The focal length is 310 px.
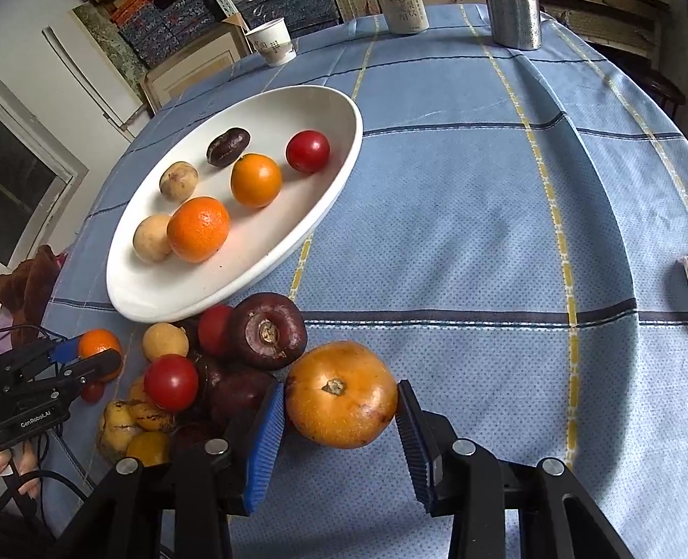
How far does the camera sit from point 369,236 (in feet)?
0.623

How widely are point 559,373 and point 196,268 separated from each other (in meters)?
0.242

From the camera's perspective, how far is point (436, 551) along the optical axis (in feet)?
0.288

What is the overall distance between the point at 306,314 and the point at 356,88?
0.878ft

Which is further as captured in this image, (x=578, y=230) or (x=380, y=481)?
(x=578, y=230)

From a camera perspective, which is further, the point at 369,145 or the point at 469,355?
the point at 369,145

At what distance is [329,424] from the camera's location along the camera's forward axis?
105mm

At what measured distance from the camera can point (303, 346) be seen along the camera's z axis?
0.156m

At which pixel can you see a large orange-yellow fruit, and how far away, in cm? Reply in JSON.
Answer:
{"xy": [342, 395], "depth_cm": 10.9}

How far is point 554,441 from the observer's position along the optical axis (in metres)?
0.099

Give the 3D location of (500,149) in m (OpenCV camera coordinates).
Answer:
(0.114, -0.098, 0.193)

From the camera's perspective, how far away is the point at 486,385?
125mm

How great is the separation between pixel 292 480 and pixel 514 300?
0.142 metres

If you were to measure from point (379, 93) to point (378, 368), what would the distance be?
0.923 ft

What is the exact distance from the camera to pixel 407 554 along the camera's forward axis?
0.090m

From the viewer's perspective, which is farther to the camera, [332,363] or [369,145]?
[369,145]

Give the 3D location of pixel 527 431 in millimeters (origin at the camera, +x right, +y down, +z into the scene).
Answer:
(82, 65, 107)

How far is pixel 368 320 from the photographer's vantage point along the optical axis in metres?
0.162
